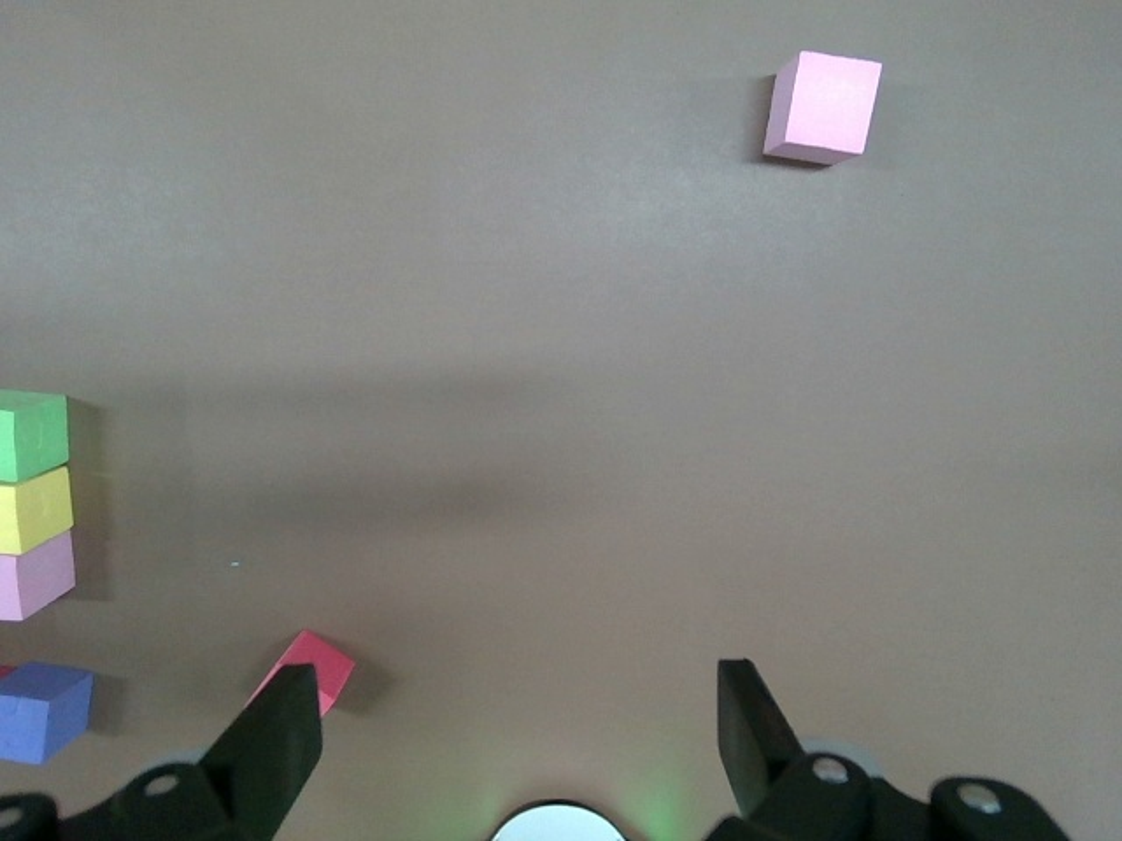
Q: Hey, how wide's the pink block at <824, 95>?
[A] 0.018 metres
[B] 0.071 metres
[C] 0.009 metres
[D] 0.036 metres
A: B
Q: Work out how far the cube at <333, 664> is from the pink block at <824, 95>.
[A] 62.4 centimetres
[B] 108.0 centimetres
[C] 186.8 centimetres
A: A
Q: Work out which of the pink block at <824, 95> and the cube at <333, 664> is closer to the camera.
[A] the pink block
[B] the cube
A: A
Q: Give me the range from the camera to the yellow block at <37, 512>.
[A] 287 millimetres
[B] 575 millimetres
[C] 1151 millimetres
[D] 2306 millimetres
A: B
